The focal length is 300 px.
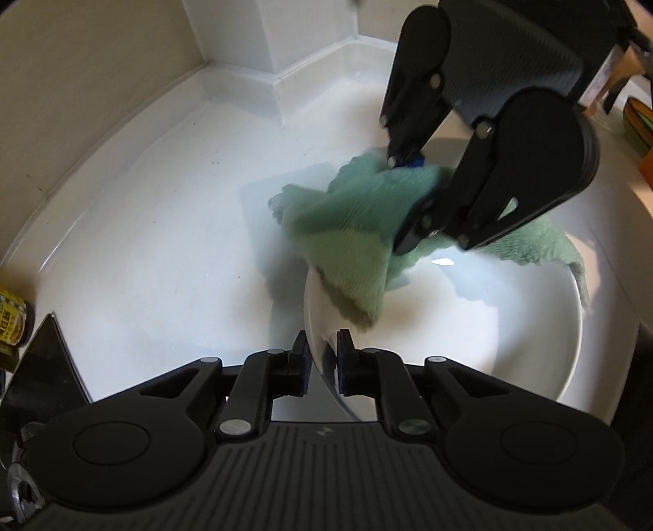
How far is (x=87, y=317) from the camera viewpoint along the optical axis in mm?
279

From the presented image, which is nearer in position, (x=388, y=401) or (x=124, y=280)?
(x=388, y=401)

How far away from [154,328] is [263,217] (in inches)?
6.55

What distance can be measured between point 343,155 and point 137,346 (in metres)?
0.320

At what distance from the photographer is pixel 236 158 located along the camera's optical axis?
0.366 m

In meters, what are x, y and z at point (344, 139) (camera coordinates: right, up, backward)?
(0.025, 0.168, -0.365)

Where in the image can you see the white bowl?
[469,326]

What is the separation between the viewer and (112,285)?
0.295m

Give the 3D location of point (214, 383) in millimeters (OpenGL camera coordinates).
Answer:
(-33, -34, -81)

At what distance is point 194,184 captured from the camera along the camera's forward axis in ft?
1.161

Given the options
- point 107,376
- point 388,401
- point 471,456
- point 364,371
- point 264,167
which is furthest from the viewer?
point 264,167

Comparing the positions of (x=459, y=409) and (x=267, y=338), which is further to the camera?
(x=267, y=338)

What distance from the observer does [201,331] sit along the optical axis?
0.267m

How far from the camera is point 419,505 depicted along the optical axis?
1.46 inches

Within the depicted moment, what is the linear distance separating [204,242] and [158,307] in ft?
0.285

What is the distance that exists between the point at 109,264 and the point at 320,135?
32.2 centimetres

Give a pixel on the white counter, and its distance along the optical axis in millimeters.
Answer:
(143,266), 305 millimeters

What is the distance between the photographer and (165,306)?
28.1cm

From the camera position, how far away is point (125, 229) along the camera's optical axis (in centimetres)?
33.2
